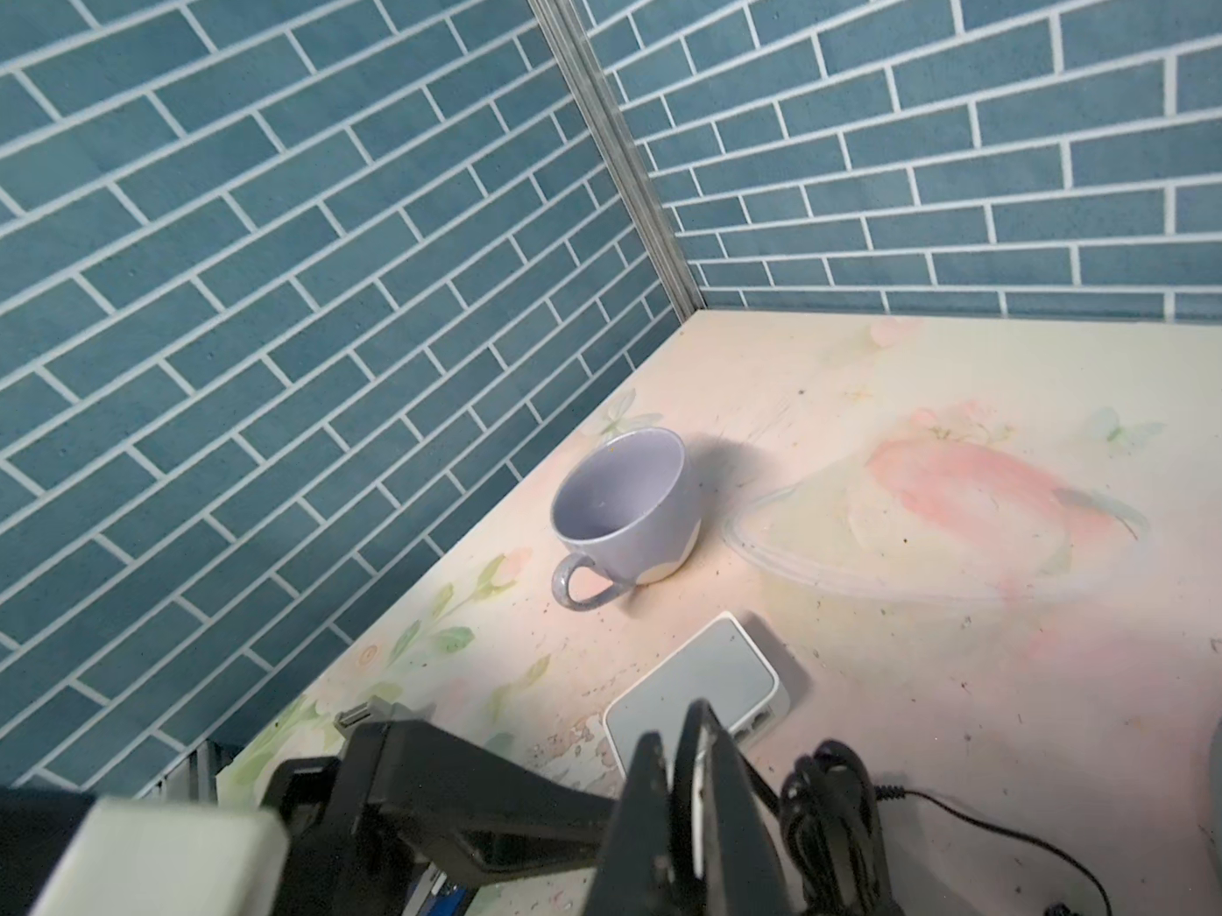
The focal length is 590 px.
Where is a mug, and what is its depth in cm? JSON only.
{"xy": [614, 481], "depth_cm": 51.6}
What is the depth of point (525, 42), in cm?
69.2
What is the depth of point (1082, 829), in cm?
25.6
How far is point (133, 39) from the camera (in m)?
0.486
